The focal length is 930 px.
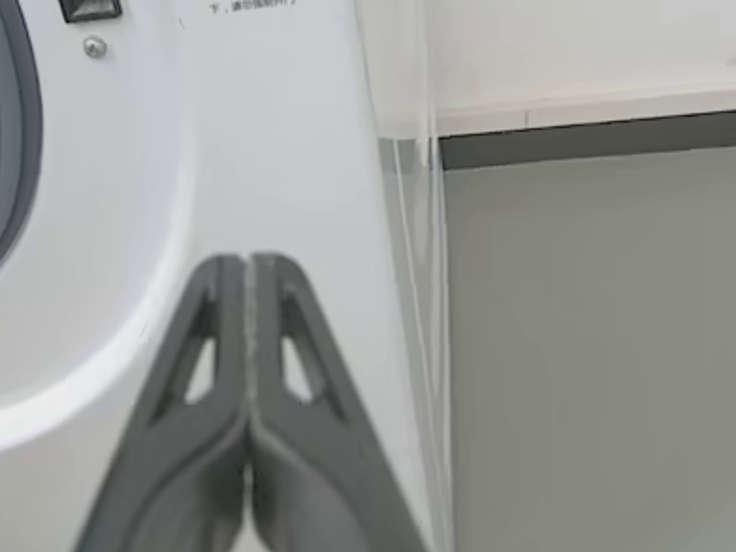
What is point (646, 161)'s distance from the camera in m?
1.024

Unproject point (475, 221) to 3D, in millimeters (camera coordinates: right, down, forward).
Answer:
(108, -58, 986)

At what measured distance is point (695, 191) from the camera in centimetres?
97.0

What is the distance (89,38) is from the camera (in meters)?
0.339

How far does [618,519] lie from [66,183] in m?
0.482

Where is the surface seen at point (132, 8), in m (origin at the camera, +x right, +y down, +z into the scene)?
(-0.087, -0.099, 0.330)

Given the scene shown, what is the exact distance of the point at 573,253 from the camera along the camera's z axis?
925 mm

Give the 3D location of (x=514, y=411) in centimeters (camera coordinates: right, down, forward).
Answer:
(11.6, 10.9, 78.6)

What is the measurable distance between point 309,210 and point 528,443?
45.1 centimetres

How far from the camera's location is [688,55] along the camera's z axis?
957mm

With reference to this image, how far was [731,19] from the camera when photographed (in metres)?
0.927

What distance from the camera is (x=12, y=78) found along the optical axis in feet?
1.152

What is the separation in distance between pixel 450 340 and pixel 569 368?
0.105 meters

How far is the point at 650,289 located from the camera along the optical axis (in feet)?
2.866

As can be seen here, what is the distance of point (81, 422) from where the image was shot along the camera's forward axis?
17.89 inches
